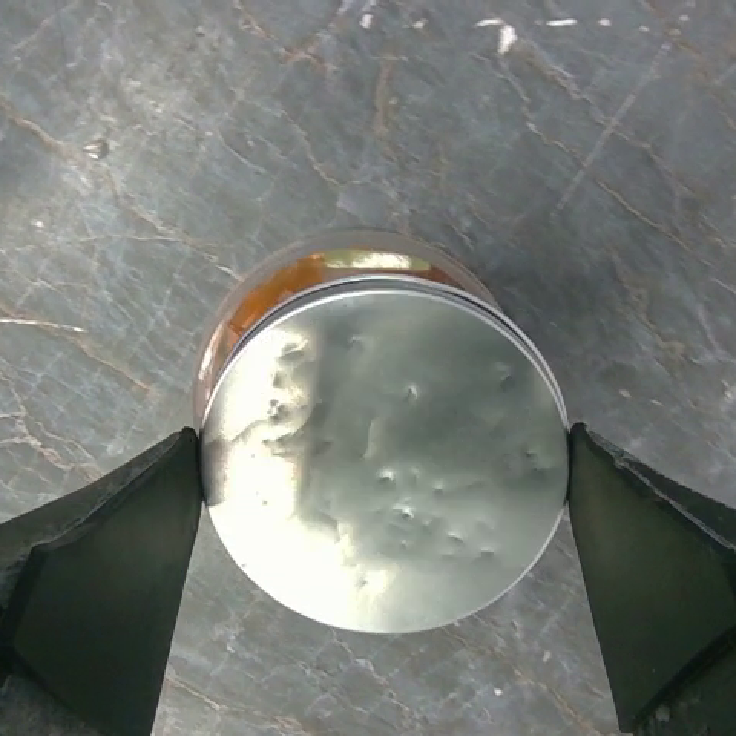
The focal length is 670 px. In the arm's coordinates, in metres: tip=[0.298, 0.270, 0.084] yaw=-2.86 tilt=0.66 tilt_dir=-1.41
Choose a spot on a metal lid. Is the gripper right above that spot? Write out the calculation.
Metal lid: pixel (384, 428)
Going straight down, the gripper lands at: (385, 444)
Gap right in the picture ≈ -0.001 m
Gap up in the picture ≈ 0.007 m
Picture right, in the arm's axes = (cos(yaw), sin(yaw)) = (cos(-2.86), sin(-2.86)) = (-0.961, -0.278)
Picture up, in the arm's axes = (-sin(yaw), cos(yaw)) = (0.278, -0.961)
Move = gap right · picture right + gap up · picture up = -0.001 · (-0.961, -0.278) + 0.007 · (0.278, -0.961) = (0.003, -0.006) m
New position = tip + move = (0.298, 0.270) + (0.003, -0.006) = (0.301, 0.264) m
Length of the move = √(0.003² + (-0.006)²) = 0.007 m
Lined up (within 0.02 m)? 0.007 < 0.02, so yes
